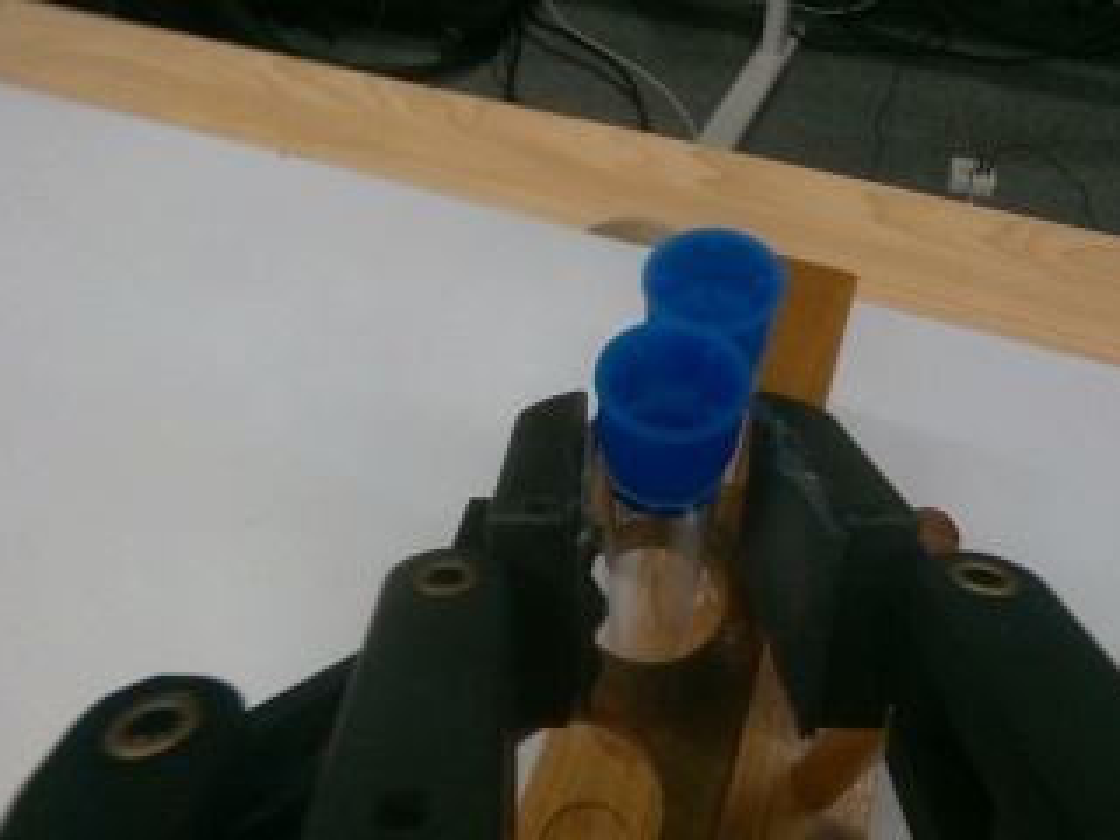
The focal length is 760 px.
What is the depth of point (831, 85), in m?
1.490
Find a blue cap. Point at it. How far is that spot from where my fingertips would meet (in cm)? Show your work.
Where the fingertips would meet: at (653, 463), depth ≈ 11.2 cm
Blue cap: at (673, 376), depth ≈ 7.3 cm
Ahead = object depth - fingertip depth = 7.3 - 11.2 = -3.9 cm
Right of the fingertips ≈ -0.1 cm
Down from the fingertips ≈ -1.1 cm
Straight-line distance = sqrt(ahead^2 + right^2 + down^2) = sqrt((-3.9)^2 + (-0.1)^2 + (-1.1)^2) = 4.1 cm
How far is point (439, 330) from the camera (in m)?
0.256
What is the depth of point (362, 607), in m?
0.197
